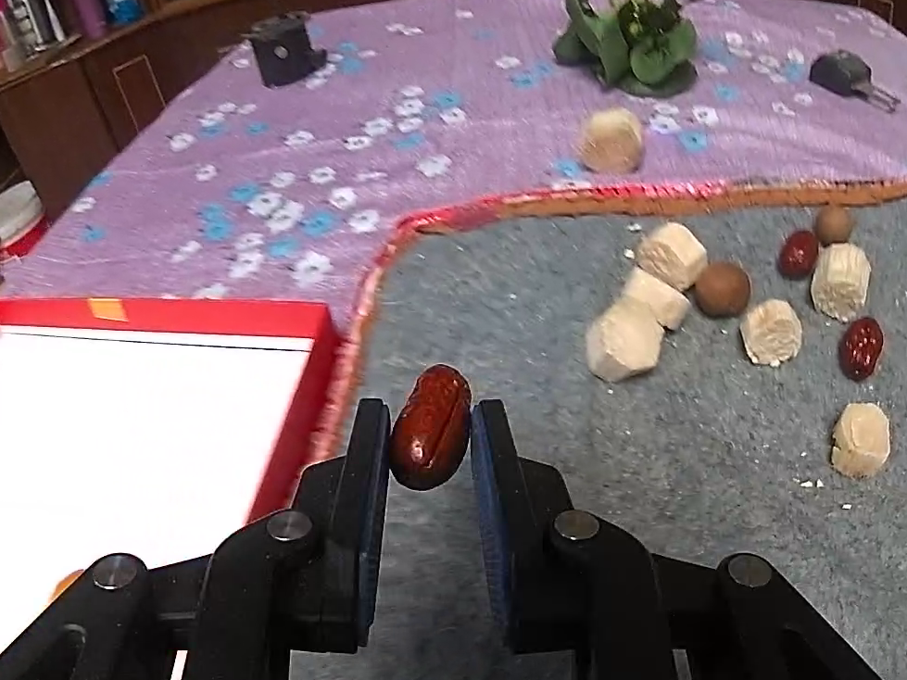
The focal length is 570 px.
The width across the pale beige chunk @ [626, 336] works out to 1.2 in.
